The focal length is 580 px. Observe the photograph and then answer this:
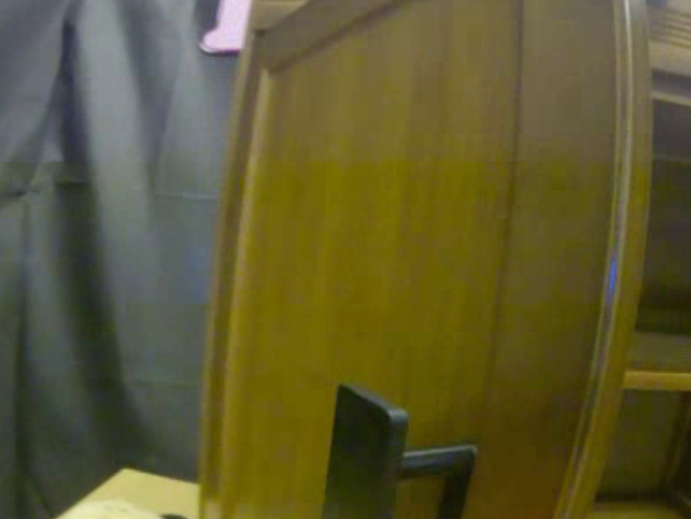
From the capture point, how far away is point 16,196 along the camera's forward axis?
100.2cm

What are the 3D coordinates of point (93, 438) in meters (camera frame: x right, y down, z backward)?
(-0.513, 0.414, -1.030)

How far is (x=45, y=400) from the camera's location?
3.362ft

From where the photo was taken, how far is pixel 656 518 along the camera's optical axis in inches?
22.30

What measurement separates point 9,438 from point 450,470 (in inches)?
45.11

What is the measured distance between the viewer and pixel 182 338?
1023mm

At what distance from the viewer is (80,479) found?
1.032 m

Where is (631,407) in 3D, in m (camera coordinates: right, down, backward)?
(0.366, 0.211, -0.638)

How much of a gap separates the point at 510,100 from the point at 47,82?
1161 millimetres

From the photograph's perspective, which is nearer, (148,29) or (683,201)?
(683,201)

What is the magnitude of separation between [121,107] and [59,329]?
51.4cm

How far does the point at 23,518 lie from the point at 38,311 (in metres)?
0.539

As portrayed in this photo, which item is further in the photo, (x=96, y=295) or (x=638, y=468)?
(x=96, y=295)

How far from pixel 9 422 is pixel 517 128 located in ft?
3.877

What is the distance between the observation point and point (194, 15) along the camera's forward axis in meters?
1.020

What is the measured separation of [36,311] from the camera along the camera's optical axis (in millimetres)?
1017

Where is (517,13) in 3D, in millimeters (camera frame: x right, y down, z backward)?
(59, -94, -170)

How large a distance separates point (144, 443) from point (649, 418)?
0.906 m

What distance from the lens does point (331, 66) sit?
26.7 centimetres

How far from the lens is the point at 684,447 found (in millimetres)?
625

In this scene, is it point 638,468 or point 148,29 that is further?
point 148,29
